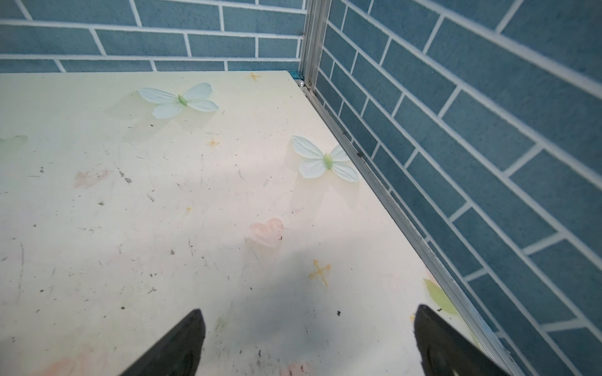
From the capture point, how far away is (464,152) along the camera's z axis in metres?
0.249

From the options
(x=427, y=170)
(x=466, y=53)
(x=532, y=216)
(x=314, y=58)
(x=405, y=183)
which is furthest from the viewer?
(x=314, y=58)

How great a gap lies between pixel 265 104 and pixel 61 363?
0.353 m

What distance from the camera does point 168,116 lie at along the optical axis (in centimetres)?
30.6

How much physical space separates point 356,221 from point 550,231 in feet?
0.581

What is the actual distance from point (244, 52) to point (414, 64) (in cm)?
32.5

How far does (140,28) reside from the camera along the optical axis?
0.342 meters

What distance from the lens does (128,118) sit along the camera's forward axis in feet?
0.944

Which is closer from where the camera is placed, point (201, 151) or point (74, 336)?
point (74, 336)

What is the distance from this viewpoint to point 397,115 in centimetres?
32.0

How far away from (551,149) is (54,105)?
0.558 meters

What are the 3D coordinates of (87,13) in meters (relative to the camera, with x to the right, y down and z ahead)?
(-0.317, -0.249, 0.308)

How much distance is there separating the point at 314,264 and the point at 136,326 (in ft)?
0.500

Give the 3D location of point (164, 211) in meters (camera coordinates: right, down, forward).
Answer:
(-0.148, 0.015, 0.220)

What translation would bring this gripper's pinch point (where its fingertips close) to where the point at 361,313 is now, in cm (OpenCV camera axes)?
(5.2, 5.2, 10.5)

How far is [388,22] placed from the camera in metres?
0.306

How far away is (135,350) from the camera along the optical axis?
0.505 feet

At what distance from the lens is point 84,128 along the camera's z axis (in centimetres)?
26.4

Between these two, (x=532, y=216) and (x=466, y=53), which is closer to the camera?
(x=532, y=216)

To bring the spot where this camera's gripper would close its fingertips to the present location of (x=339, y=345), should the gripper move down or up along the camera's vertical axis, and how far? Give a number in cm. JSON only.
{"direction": "down", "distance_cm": 6.8}

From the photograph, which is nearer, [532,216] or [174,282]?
[174,282]

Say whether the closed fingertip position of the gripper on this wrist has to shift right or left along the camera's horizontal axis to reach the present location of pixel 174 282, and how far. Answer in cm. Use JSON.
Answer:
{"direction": "left", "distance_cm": 11.4}

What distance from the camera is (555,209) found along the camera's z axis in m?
0.192

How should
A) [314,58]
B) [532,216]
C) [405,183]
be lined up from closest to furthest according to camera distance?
[532,216], [405,183], [314,58]

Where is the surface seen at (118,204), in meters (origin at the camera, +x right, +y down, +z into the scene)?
(-0.192, 0.007, 0.215)

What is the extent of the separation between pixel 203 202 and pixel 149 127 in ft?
0.479

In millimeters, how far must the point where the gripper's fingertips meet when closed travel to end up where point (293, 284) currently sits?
112
